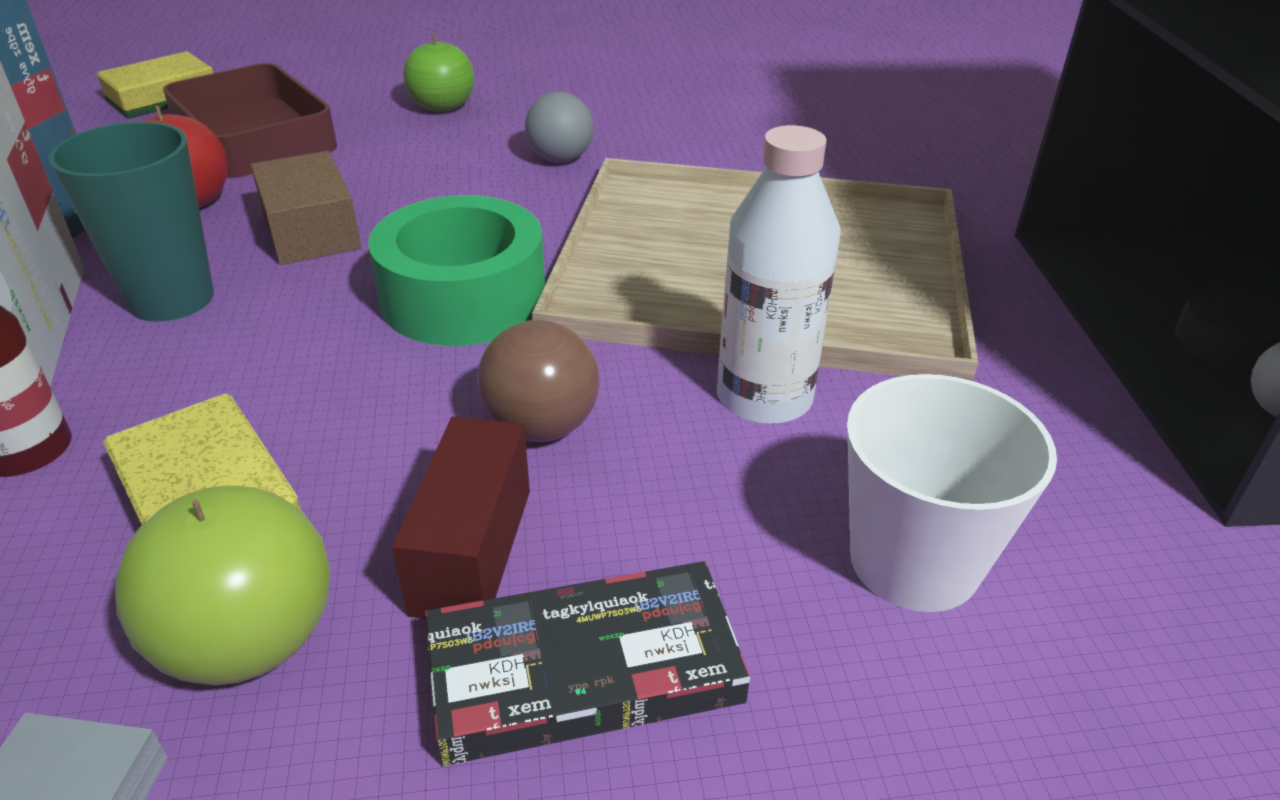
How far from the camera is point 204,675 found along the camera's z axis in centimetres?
38.5

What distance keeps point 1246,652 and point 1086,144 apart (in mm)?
383

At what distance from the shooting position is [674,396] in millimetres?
575

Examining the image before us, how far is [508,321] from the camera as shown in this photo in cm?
61.5

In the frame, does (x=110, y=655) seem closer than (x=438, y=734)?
No

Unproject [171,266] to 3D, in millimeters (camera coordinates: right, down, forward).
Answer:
(-293, -84, 606)

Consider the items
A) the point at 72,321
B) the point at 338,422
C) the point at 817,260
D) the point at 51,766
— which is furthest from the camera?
the point at 72,321

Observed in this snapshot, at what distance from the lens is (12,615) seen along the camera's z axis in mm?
445

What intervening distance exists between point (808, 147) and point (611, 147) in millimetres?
398

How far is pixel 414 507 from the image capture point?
436 millimetres

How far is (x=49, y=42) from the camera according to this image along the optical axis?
40.31 inches

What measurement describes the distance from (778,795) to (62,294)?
0.538 m

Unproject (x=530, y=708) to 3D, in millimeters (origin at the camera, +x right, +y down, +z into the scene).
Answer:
(-44, 123, 387)

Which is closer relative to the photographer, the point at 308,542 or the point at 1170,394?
the point at 308,542

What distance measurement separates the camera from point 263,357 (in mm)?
600

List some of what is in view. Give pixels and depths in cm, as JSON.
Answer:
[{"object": "sponge", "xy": [147, 82], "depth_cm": 87.1}, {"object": "block", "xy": [463, 516], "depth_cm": 43.2}]

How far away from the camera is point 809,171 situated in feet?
1.557

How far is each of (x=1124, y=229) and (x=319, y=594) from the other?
24.71 inches
